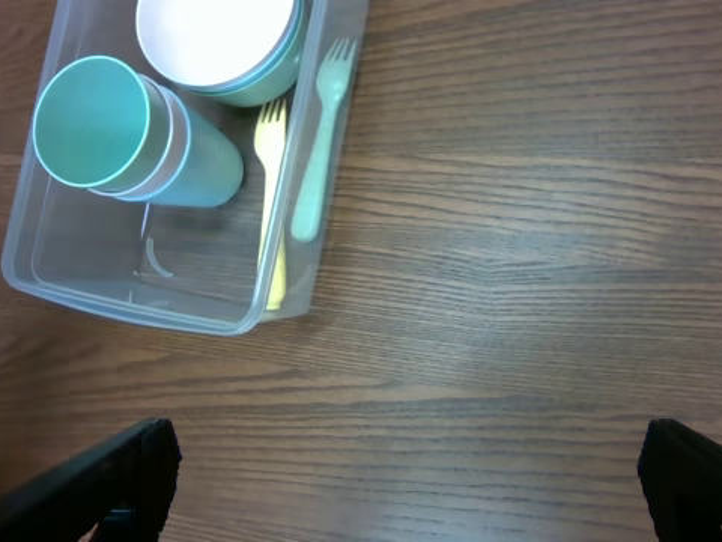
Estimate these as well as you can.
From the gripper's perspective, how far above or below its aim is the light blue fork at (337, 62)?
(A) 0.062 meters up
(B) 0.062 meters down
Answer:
(A) 0.062 meters up
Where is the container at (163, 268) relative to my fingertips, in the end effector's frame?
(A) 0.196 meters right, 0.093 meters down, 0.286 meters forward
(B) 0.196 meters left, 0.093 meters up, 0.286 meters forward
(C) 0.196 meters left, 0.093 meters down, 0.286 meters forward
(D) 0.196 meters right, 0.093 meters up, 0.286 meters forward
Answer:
(C) 0.196 meters left, 0.093 meters down, 0.286 meters forward
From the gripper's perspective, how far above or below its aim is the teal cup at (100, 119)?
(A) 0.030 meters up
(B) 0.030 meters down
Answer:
(A) 0.030 meters up
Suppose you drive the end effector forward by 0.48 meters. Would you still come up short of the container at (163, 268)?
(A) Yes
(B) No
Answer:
(B) No
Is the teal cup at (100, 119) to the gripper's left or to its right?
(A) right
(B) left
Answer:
(B) left
